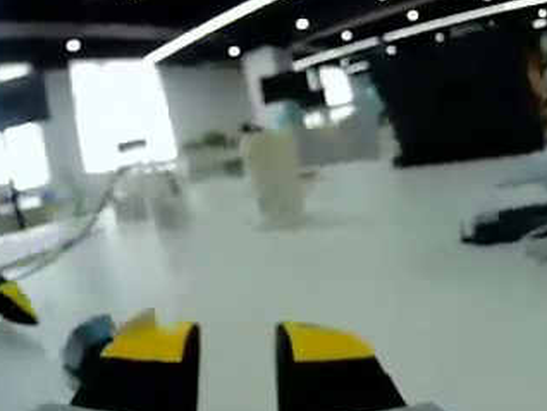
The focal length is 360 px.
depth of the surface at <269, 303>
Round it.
approximately 0.3 m
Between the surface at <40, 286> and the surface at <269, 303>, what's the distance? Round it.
approximately 0.3 m
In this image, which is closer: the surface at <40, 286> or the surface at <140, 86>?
the surface at <40, 286>
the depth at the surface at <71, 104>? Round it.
approximately 4.4 m
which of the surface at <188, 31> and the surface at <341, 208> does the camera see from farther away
the surface at <188, 31>
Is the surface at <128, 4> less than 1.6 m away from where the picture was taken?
nope
